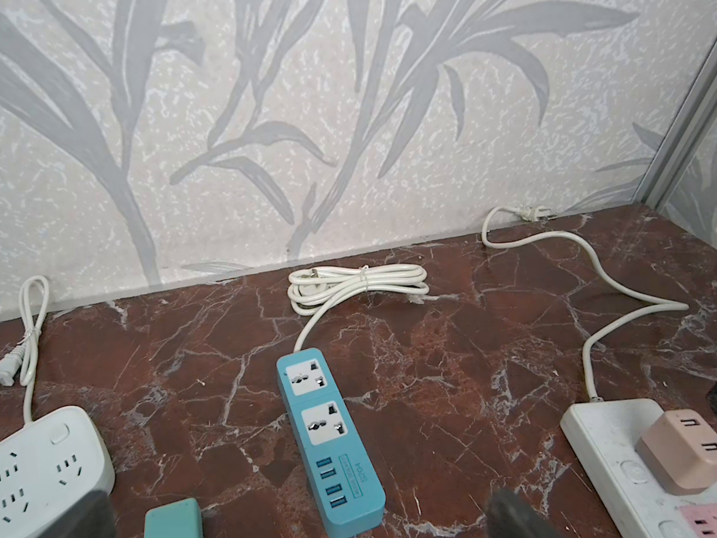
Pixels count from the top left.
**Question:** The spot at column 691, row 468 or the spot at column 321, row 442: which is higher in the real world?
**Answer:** The spot at column 691, row 468.

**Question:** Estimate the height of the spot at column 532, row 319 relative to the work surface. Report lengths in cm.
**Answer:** 0.0 cm.

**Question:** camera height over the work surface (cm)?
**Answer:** 34.9 cm.

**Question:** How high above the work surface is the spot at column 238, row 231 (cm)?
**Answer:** 4.2 cm.

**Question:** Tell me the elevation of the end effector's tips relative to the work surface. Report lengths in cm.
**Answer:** 24.9 cm.

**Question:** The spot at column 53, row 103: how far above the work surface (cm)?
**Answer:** 22.3 cm.

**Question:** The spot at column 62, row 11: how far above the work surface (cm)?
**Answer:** 29.8 cm.

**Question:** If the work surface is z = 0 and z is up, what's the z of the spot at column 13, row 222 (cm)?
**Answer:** 10.4 cm.

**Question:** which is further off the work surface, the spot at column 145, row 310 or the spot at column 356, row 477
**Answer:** The spot at column 356, row 477.

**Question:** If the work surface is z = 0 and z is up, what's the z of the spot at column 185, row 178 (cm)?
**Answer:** 12.5 cm.

